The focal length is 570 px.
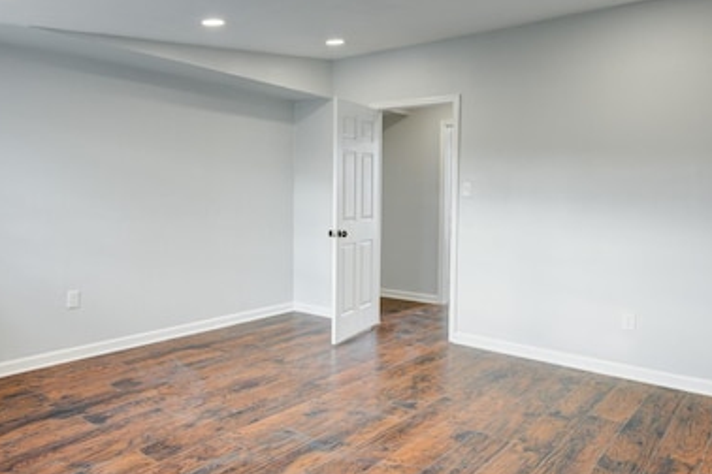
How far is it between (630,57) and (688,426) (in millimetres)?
2306

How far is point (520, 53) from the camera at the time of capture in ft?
13.9

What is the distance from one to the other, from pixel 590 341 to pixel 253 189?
3194mm

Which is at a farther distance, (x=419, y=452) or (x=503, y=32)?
(x=503, y=32)

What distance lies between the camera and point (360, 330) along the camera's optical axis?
5.06 metres

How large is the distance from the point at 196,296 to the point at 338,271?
1.34m

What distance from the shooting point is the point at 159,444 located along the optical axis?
113 inches

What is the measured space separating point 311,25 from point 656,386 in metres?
3.33

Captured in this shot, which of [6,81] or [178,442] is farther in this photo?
[6,81]

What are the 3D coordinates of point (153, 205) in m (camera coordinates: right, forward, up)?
(-1.67, 4.61, 0.27)

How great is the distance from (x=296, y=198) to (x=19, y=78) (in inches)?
108

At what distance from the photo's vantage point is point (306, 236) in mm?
5782

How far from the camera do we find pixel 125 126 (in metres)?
4.36

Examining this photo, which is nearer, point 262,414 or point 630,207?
point 262,414

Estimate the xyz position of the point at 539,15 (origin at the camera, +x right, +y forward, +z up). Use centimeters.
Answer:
(128, 389, 155)

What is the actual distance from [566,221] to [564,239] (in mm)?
138

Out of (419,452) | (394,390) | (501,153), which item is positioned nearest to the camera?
(419,452)

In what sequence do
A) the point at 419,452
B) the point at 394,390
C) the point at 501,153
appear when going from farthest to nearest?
the point at 501,153, the point at 394,390, the point at 419,452

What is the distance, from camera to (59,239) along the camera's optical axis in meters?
4.06

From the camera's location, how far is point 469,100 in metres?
4.54

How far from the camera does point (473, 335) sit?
4654mm

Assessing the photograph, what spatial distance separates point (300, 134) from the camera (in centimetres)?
573

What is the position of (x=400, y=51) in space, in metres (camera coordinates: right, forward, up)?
(0.39, 4.92, 1.65)
